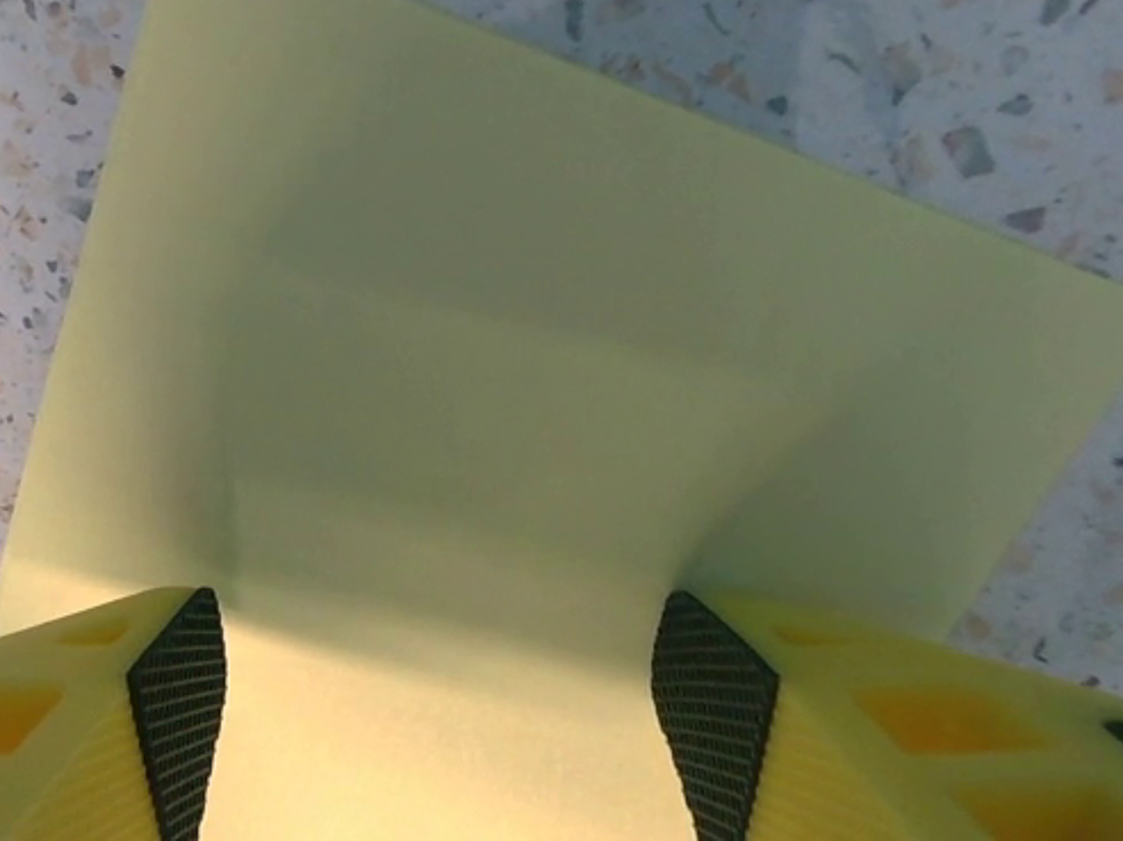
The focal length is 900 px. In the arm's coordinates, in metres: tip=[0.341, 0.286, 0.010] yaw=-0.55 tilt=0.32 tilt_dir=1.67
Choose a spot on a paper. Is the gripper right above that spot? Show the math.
Paper: at (568, 340)
Spot straight below the gripper: (453, 616)
Offset right in the picture ≈ 0.011 m
Offset up in the picture ≈ 0.031 m
Picture right, in the arm's axes = (cos(yaw), sin(yaw)) = (cos(-0.55), sin(-0.55)) = (0.853, -0.523)
Picture up, in the arm's axes = (-sin(yaw), cos(yaw)) = (0.523, 0.853)
Move = offset right × picture right + offset up × picture up = 0.011 × (0.853, -0.523) + 0.031 × (0.523, 0.853) = (0.026, 0.021) m
New position = tip + move = (0.341, 0.286) + (0.026, 0.021) = (0.367, 0.307) m
Distance to move = √(0.026² + 0.021²) = 0.033 m
Lined up (within 0.02 m)? 0.033 ≥ 0.02, so no
